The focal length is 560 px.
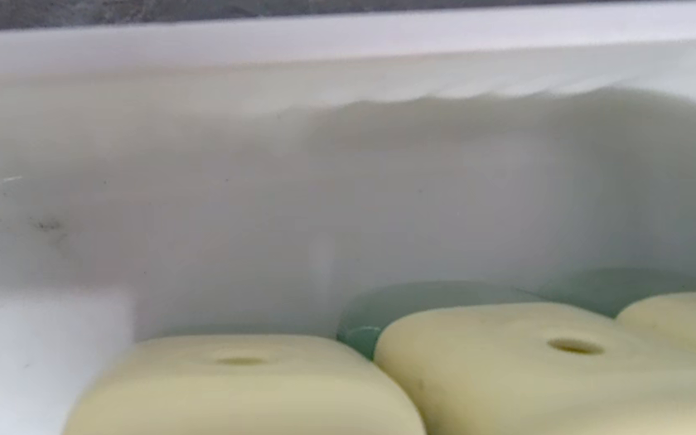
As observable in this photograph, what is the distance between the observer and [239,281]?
0.144 metres

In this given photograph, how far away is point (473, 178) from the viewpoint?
167 millimetres

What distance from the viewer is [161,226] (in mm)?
136

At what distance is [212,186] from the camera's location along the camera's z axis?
0.461 feet

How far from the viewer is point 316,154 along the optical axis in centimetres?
15.1

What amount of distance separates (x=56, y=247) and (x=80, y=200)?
0.013m

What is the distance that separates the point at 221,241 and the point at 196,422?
73mm

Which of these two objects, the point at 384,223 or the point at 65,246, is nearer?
the point at 65,246

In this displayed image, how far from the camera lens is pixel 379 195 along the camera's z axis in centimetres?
15.7

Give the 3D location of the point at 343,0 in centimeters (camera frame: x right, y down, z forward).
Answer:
(-0.3, -5.3, 15.3)

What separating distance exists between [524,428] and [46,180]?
11.3 cm

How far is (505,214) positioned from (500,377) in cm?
7.7

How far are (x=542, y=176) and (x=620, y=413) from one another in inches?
3.54

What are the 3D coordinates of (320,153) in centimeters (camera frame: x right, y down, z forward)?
(-0.9, -1.6, 15.1)

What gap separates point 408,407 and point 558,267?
105mm

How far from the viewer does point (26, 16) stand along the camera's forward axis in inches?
4.88

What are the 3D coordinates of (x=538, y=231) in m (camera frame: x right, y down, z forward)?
(0.052, 0.005, 0.175)

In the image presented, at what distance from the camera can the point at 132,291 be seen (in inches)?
5.28

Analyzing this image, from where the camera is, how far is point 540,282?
177 mm
